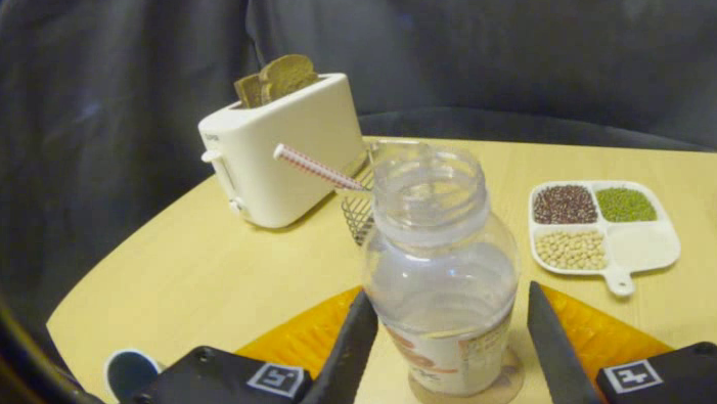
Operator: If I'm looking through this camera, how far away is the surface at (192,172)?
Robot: 35.0 inches.
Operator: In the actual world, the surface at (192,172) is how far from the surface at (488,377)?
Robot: 36.7 inches.
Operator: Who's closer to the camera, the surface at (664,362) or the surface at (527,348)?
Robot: The surface at (664,362).
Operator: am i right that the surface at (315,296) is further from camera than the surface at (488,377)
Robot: Yep.
